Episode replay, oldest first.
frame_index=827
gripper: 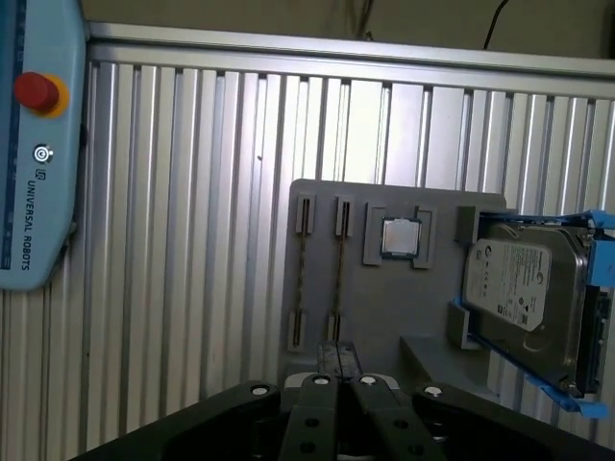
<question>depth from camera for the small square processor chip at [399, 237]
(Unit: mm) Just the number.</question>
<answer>350</answer>
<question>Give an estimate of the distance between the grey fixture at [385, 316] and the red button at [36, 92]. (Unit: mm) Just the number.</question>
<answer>358</answer>
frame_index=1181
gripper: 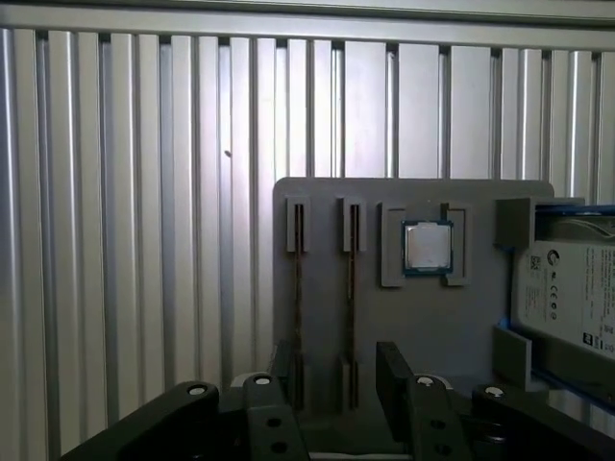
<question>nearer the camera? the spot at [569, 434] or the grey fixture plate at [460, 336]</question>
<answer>spot at [569, 434]</answer>
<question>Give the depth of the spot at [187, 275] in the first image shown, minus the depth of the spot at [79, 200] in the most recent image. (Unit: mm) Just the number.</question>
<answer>114</answer>
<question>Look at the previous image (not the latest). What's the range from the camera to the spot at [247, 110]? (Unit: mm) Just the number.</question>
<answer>360</answer>
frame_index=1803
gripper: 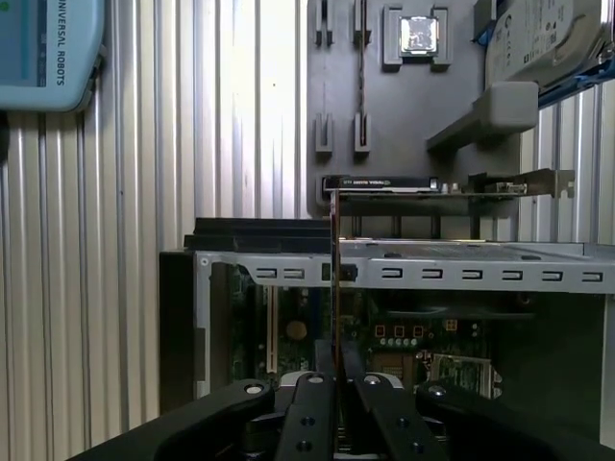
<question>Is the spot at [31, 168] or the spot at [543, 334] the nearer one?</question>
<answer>spot at [543, 334]</answer>
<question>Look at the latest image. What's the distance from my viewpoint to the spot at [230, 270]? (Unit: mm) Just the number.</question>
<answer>368</answer>
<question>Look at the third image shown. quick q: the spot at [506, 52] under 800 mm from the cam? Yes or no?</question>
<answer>Yes</answer>
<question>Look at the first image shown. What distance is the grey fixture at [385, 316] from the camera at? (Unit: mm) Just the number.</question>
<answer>366</answer>
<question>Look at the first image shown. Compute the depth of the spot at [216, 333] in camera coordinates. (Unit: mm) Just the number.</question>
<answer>372</answer>
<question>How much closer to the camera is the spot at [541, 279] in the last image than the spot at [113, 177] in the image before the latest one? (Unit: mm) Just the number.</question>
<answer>50</answer>
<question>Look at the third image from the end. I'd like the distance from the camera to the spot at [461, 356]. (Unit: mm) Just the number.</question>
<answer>369</answer>
